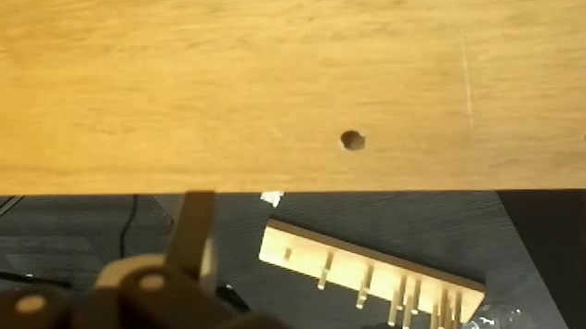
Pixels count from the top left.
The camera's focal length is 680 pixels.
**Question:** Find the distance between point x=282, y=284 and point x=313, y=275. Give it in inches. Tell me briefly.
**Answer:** Measured point to point, point x=282, y=284 and point x=313, y=275 are 2.2 in apart.

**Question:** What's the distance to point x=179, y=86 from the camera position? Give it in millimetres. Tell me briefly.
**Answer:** The distance between the lens and point x=179, y=86 is 240 mm.

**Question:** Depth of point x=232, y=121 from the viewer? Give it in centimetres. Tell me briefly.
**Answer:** Point x=232, y=121 has a depth from the camera of 24.6 cm.

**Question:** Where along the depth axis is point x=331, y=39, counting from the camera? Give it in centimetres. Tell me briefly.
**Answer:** Point x=331, y=39 sits 21.3 cm from the camera.

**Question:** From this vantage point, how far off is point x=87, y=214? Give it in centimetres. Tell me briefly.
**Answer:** Relative to the camera, point x=87, y=214 sits at a depth of 150.0 cm.

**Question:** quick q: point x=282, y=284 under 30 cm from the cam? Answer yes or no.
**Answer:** no

